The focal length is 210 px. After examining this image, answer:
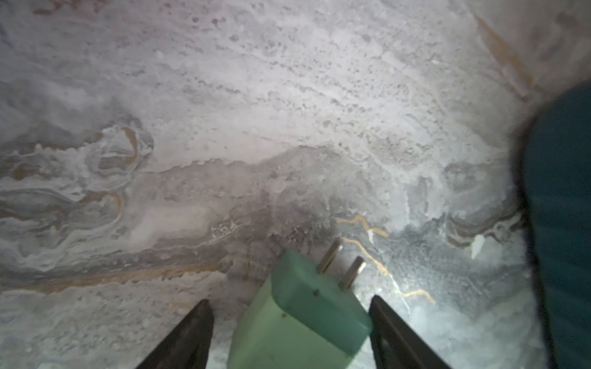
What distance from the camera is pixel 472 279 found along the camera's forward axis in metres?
0.112

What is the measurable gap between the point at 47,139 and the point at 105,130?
2.2 centimetres

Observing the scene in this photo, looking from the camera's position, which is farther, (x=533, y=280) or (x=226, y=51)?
(x=533, y=280)

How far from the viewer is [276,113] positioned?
0.094 meters

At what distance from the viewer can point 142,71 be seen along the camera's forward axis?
0.086 metres

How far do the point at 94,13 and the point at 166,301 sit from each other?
4.60 inches

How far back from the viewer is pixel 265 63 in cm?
9.2

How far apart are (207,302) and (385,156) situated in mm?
104

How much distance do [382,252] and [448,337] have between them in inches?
2.40

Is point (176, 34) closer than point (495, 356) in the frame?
Yes

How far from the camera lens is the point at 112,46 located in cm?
8.4

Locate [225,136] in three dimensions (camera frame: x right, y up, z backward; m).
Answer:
(-0.029, 0.021, -0.092)

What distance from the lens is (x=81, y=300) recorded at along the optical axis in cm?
8.9

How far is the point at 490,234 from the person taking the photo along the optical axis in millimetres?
112

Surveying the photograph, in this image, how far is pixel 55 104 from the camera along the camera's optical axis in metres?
0.083

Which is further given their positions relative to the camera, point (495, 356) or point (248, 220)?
point (495, 356)

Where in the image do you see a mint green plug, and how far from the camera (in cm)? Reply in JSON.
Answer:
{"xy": [297, 316], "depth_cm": 7.3}

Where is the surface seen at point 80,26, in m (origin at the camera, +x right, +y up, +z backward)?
(-0.084, 0.060, -0.082)
